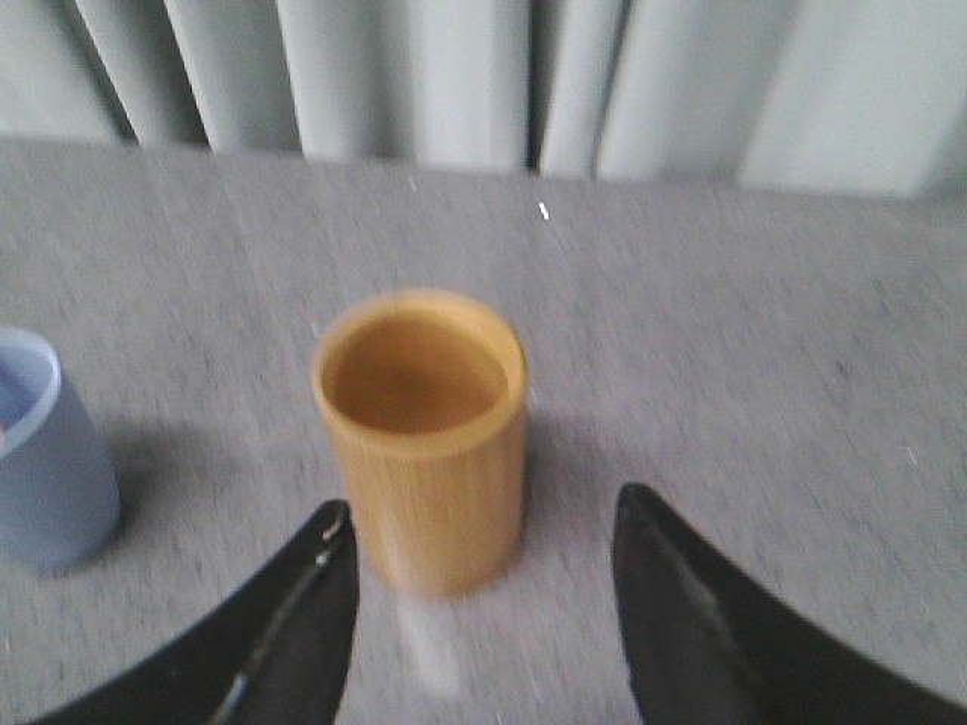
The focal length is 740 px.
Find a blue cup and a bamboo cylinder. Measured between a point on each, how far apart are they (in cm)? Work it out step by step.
Blue cup: at (58, 487), depth ≈ 31.7 cm
Bamboo cylinder: at (420, 369), depth ≈ 32.7 cm
Gap in the image plane ≈ 16.0 cm
Depth gap = 32.7 - 31.7 = 1.0 cm
Distance = √(gap in the image plane² + depth gap²) = √(16.0² + 1.0²) = 16.0 cm
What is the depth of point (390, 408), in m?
0.330
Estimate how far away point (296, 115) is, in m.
0.601
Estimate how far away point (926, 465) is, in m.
0.395
